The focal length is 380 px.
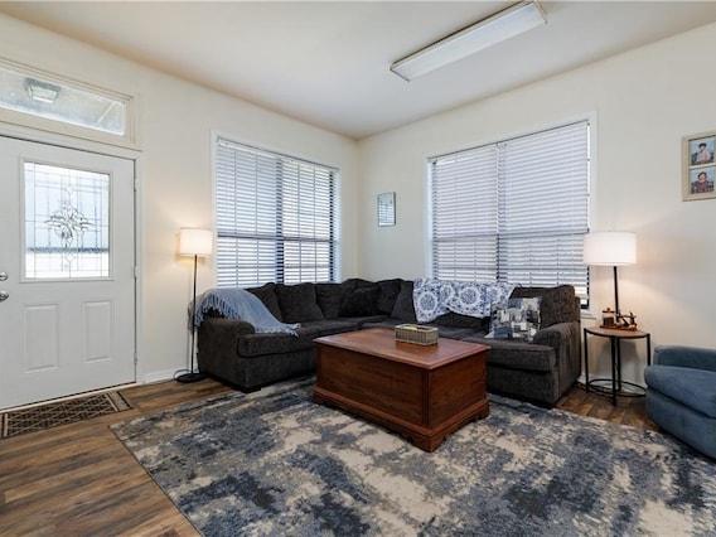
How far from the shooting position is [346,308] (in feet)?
15.2

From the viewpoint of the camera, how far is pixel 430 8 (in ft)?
8.77

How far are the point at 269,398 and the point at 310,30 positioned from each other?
290cm

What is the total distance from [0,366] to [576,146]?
5.09 meters

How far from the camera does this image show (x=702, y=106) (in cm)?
289

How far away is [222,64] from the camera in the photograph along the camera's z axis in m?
3.44

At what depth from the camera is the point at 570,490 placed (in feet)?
5.91

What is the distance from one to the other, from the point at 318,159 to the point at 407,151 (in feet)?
3.84

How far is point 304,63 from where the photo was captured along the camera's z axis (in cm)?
341

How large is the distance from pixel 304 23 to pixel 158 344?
3.03 meters

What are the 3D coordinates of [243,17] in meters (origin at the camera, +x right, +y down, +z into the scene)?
(-0.82, -1.82, 2.77)

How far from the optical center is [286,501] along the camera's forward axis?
5.76 feet

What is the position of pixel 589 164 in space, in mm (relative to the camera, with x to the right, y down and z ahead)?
(2119, -952, 3473)

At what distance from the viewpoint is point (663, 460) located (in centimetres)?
207

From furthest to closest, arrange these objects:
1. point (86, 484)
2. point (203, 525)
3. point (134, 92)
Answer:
point (134, 92), point (86, 484), point (203, 525)

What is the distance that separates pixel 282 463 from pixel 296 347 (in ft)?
4.92

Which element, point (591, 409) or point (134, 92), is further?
point (134, 92)

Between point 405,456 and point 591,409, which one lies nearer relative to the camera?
point 405,456

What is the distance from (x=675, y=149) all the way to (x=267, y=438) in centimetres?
374

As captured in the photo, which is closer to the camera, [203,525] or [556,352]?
[203,525]

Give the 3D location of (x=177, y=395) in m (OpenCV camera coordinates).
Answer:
(-1.51, 1.06, 3.19)

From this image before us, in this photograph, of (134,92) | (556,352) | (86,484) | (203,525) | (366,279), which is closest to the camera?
(203,525)

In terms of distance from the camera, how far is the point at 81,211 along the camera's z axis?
10.5 ft
